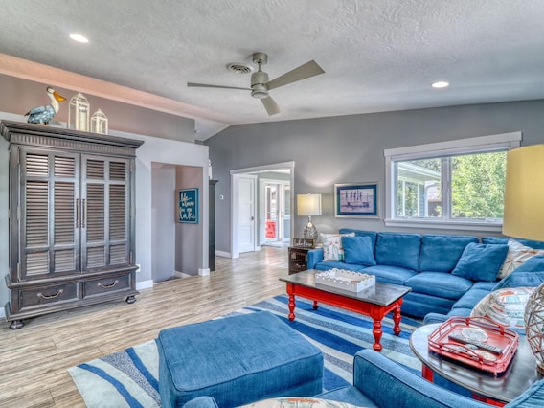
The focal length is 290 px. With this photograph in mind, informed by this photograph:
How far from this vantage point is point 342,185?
4.95 metres

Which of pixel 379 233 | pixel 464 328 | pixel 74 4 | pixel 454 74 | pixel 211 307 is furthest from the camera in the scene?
pixel 379 233

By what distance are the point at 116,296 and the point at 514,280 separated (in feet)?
12.8

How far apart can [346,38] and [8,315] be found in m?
4.19

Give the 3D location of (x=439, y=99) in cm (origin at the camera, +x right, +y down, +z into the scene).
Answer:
(206, -130, 365)

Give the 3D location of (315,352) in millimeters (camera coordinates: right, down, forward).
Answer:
(240, 829, 1617)

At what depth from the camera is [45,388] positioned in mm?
2004

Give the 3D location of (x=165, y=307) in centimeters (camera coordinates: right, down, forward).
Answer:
(-133, 129, 355)

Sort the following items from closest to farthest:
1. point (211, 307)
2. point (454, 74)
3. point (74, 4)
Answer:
point (74, 4)
point (454, 74)
point (211, 307)

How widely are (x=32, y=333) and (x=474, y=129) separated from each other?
5.56m

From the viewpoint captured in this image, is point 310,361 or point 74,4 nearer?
point 310,361

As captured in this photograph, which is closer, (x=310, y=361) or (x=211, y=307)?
(x=310, y=361)

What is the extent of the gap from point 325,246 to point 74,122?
3.75 metres

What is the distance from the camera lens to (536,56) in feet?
7.60

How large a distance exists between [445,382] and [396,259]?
231 centimetres

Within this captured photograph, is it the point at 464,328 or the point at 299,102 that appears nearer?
the point at 464,328

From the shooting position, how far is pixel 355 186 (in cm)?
480

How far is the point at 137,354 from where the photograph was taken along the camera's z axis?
7.99ft

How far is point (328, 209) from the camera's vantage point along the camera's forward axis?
205 inches

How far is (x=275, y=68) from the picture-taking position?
2.97 meters

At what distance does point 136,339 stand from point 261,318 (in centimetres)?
152

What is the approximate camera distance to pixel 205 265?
5.24m

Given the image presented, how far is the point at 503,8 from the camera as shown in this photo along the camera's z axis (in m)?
1.81
